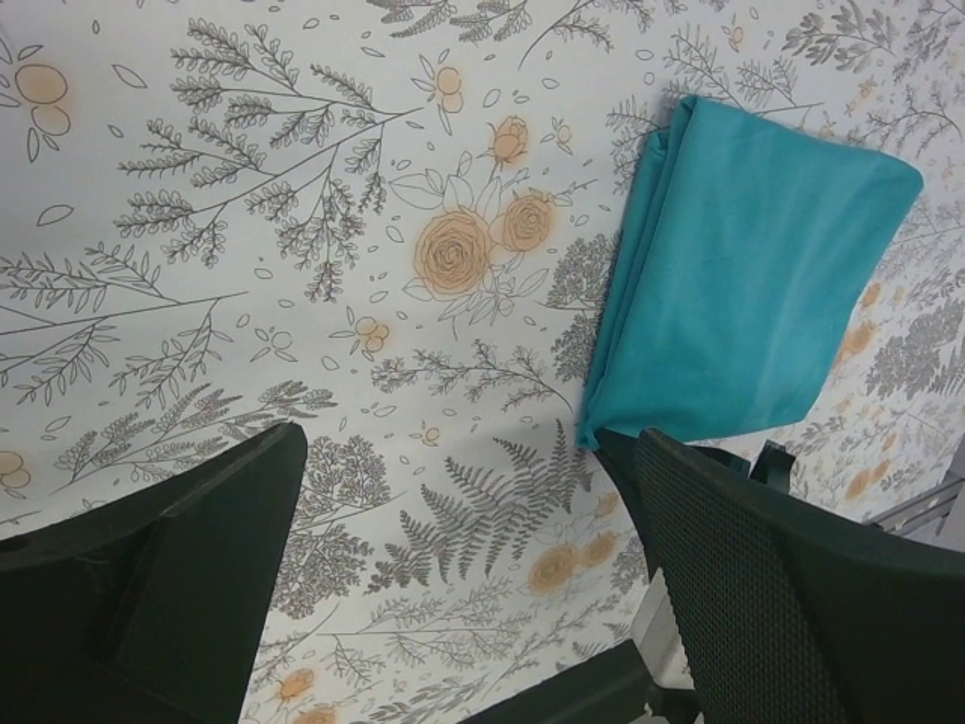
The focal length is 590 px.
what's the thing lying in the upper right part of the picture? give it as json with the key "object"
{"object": "folded teal fabric, maybe a t-shirt"}
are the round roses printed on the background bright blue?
no, they're pale orange
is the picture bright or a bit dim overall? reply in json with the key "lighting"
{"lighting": "a bit dim"}
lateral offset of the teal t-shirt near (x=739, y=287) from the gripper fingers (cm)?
Measured sideways from the fingers, the position of the teal t-shirt near (x=739, y=287) is 15.7 centimetres right.
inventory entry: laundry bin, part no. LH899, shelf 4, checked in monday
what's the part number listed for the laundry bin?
the laundry bin's part number is LH899.
